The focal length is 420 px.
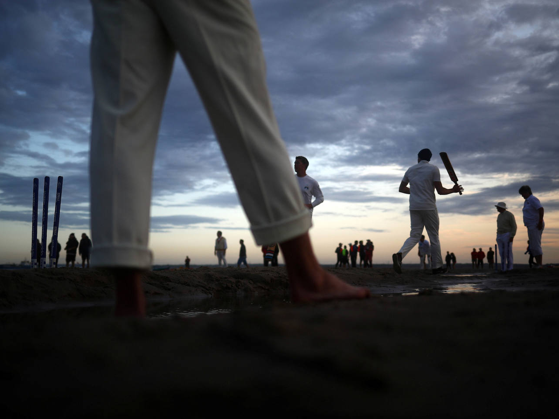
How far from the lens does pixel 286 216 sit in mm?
1409

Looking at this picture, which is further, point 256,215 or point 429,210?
point 429,210

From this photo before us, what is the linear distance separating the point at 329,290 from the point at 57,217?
411 inches

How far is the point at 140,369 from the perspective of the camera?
0.81 meters

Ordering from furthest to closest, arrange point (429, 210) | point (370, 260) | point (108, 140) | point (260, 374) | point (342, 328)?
point (370, 260) > point (429, 210) > point (108, 140) > point (342, 328) > point (260, 374)

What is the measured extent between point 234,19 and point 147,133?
18.7 inches

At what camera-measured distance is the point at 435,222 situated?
8.17 m

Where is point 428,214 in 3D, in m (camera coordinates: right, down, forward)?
(2.95, 0.10, 8.19)

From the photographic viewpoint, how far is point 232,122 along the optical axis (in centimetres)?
138

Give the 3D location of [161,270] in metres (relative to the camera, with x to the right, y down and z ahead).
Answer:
(-1.75, 0.91, 6.20)

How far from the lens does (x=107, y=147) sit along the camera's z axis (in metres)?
1.32

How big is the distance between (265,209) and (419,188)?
7303mm

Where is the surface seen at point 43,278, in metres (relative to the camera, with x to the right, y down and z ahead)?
(-2.46, 0.73, 4.37)

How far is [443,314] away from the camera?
3.76ft

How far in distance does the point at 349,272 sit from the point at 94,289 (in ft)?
17.3

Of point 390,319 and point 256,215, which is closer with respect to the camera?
point 390,319

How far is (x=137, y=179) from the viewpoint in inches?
52.6

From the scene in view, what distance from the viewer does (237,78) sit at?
4.50 ft

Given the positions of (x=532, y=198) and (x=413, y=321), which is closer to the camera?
(x=413, y=321)

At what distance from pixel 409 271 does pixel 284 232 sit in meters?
9.59

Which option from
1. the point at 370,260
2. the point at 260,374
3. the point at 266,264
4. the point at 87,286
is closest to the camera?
the point at 260,374

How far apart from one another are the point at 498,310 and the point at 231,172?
3.09 ft

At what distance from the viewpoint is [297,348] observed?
874mm
